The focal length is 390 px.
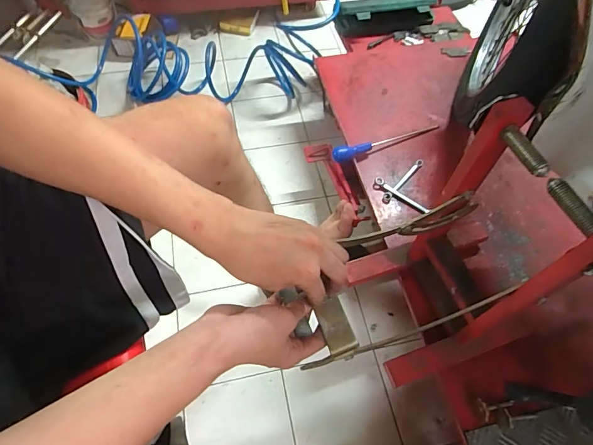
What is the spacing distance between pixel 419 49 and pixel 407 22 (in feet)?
0.288

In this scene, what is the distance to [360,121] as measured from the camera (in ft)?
2.996

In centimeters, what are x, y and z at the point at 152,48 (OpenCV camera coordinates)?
(-41.8, -50.6, 113.7)

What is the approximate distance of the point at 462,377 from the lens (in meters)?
0.651

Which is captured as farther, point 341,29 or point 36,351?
point 341,29

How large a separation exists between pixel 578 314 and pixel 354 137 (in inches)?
21.35

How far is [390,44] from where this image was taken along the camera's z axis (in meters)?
1.043

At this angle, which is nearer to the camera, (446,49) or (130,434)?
(130,434)

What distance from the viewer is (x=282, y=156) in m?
1.078

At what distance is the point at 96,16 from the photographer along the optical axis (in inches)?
47.53

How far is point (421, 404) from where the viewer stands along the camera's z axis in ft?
2.496

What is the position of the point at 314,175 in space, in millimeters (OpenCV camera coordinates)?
(48, -125, 1040)

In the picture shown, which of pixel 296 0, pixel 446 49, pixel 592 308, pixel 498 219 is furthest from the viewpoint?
pixel 296 0

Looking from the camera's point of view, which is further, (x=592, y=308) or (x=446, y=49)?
(x=446, y=49)

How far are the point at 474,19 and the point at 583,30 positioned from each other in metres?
1.209

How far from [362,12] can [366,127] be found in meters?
0.333

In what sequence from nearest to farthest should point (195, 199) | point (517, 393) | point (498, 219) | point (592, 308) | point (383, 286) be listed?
point (195, 199)
point (517, 393)
point (592, 308)
point (498, 219)
point (383, 286)

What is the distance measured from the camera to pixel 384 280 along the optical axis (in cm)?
89.0

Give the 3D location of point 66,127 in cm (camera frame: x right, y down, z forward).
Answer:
(-17.5, -7.2, 29.7)

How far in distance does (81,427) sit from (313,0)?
139.5 cm

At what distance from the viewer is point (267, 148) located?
1089 mm

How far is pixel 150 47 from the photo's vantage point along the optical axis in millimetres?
1139

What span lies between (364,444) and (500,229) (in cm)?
48.5
